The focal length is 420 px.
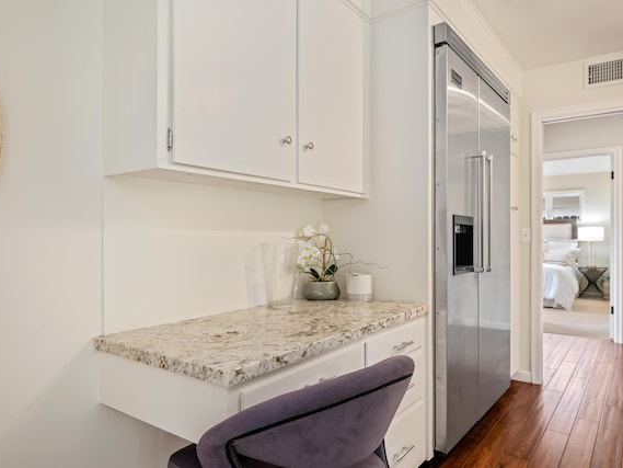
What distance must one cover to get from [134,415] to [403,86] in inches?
72.7

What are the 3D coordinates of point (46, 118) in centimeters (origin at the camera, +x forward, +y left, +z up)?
(131, 81, 35)

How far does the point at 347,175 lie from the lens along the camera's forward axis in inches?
81.5

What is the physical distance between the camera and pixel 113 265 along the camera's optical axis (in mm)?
1449

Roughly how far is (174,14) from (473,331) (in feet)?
6.87

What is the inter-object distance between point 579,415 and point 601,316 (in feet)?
13.5

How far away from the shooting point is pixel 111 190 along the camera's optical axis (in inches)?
57.1

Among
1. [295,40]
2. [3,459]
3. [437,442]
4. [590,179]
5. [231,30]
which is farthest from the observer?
[590,179]

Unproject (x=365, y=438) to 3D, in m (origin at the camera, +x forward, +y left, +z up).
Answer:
(0.95, -0.12, -0.46)

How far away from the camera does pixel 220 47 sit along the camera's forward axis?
1428 mm

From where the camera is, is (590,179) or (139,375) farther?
(590,179)

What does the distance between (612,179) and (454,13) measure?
3.48m

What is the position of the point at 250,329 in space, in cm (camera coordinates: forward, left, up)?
(149, 22, -34)

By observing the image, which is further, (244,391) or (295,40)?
(295,40)

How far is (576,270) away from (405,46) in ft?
24.3

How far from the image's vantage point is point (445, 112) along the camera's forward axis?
2.06 meters

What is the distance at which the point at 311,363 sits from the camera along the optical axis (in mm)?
1307

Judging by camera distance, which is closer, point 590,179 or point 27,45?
point 27,45

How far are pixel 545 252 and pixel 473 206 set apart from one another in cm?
657

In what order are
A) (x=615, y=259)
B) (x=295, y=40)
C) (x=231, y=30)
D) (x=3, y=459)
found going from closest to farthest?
(x=3, y=459) < (x=231, y=30) < (x=295, y=40) < (x=615, y=259)

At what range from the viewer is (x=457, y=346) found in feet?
7.12

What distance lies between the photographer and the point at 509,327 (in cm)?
298

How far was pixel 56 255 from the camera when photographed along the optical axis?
1320mm
